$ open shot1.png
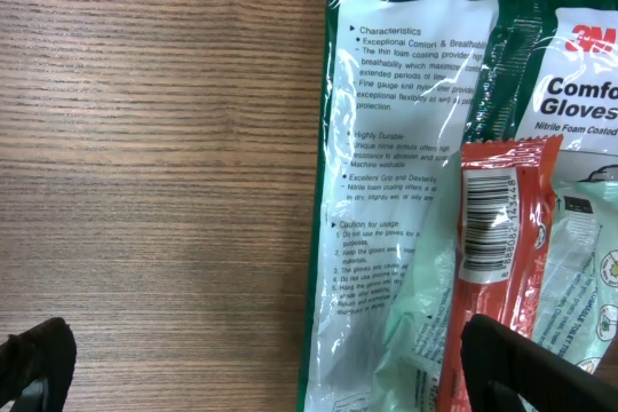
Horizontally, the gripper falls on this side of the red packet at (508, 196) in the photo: left
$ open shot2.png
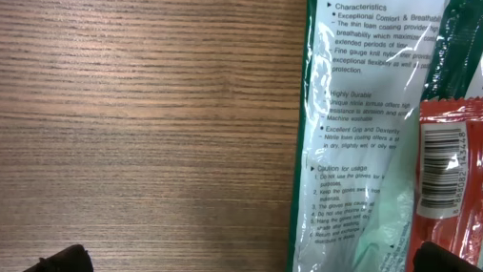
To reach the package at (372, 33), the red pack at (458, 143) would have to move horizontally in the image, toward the left.
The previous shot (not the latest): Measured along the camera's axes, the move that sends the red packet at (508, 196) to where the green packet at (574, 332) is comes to 0.04 meters right, 0.05 meters down and 0.03 meters forward.
